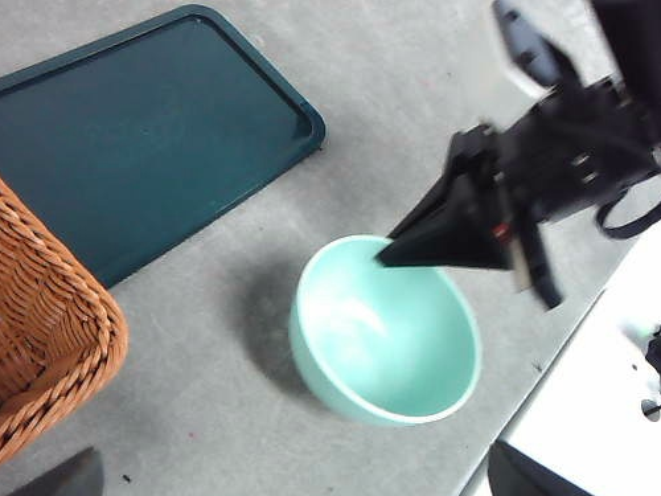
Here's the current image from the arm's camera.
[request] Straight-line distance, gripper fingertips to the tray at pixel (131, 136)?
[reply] 14.4 inches
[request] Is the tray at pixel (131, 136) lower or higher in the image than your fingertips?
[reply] higher
